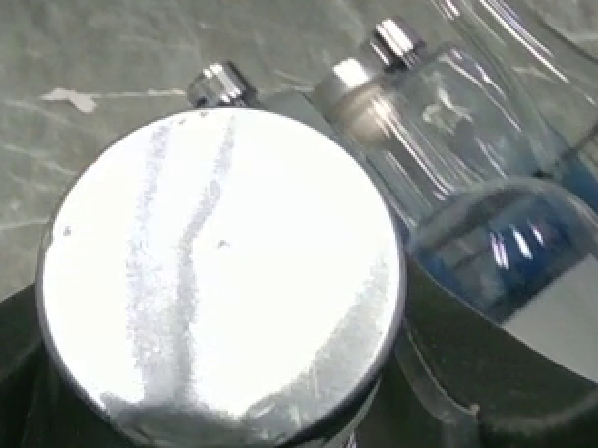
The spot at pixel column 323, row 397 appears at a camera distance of 8.2 centimetres.
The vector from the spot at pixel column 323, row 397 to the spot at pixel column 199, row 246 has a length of 1.8 centimetres.
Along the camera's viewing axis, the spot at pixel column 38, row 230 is 48.4 centimetres out.
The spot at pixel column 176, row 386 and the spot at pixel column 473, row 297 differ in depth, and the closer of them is the spot at pixel column 176, row 386.
